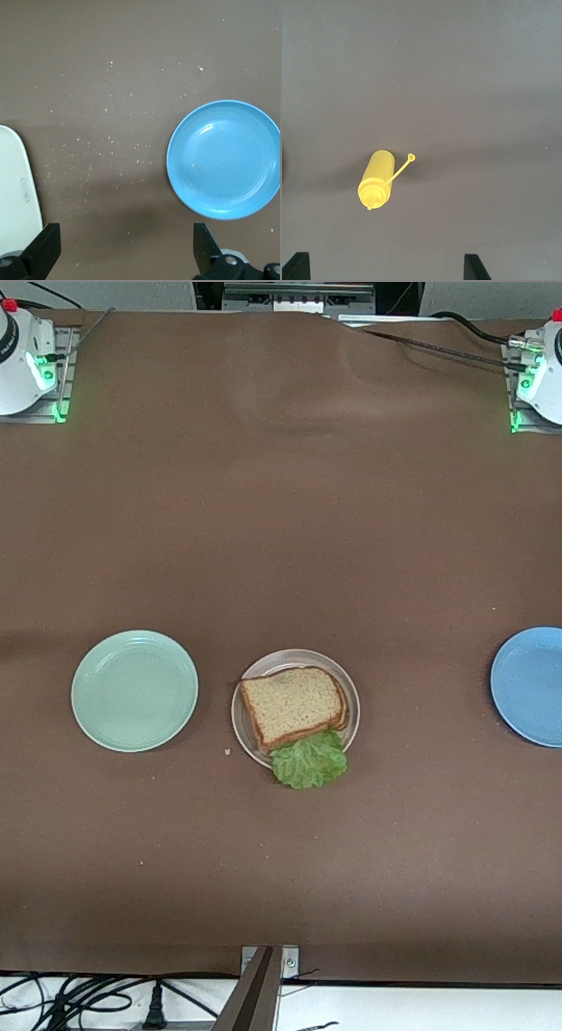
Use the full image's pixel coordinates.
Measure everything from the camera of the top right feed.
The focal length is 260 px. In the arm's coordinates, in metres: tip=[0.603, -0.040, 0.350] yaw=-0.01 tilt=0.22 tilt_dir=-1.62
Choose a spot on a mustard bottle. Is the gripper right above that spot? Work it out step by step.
Mustard bottle: at (376, 179)
Spot straight below the gripper: (400, 135)
Error right in the picture ≈ -0.033 m
Error up in the picture ≈ -0.034 m
Picture right, in the arm's axes = (cos(yaw), sin(yaw)) = (cos(-0.01), sin(-0.01)) = (1.000, -0.010)
Picture up, in the arm's axes = (-sin(yaw), cos(yaw)) = (0.010, 1.000)
Move = error right × picture right + error up × picture up = -0.033 × (1.000, -0.010) + (-0.034) × (0.010, 1.000) = (-0.033, -0.034) m
Goal = tip + move = (0.603, -0.040) + (-0.033, -0.034) = (0.570, -0.074) m
Distance to move = √((-0.033)² + (-0.034)²) = 0.047 m
Lined up (within 0.02 m)? 0.047 ≥ 0.02, so no
